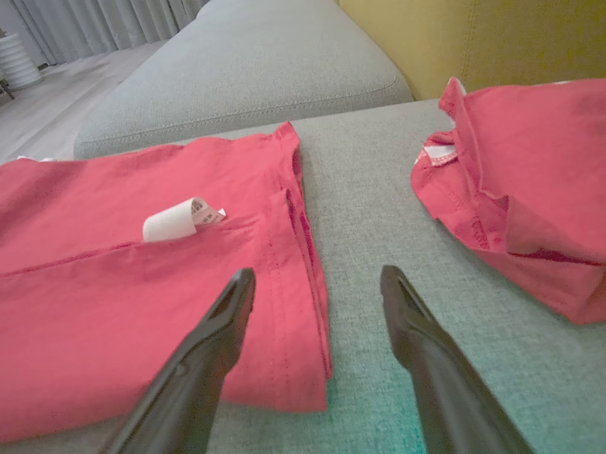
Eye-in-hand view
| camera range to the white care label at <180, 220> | 6.2 inches. |
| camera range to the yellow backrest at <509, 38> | 14.8 inches. |
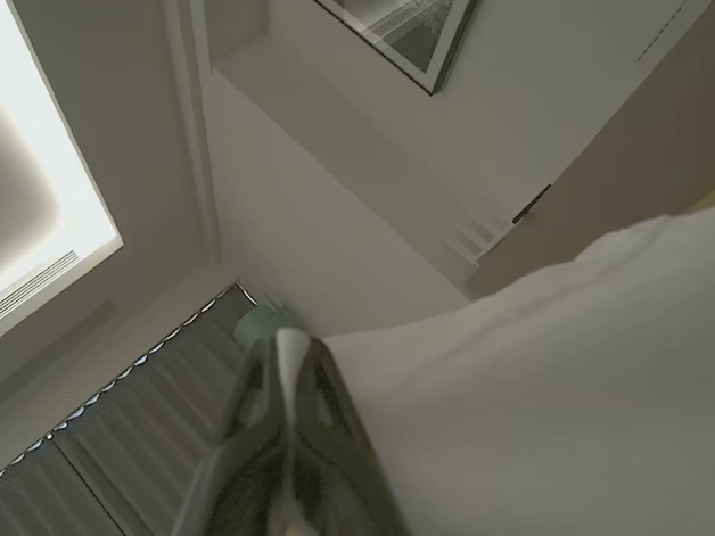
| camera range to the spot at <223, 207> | 118.5 inches. |
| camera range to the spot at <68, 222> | 104.0 inches. |
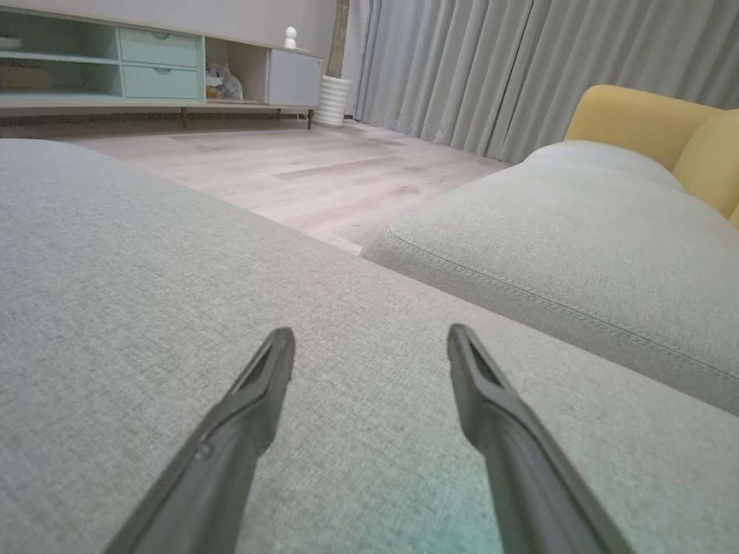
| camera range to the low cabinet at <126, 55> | 67.8 inches. |
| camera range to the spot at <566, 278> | 14.9 inches. |
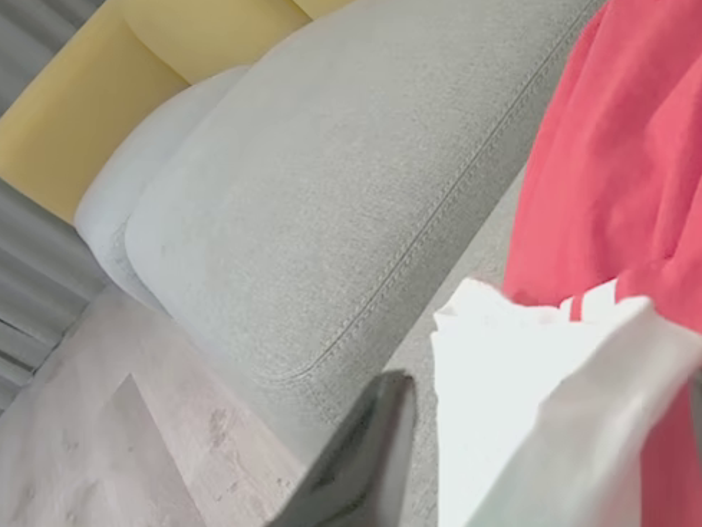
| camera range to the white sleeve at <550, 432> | 4.2 inches. |
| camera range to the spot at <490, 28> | 21.8 inches. |
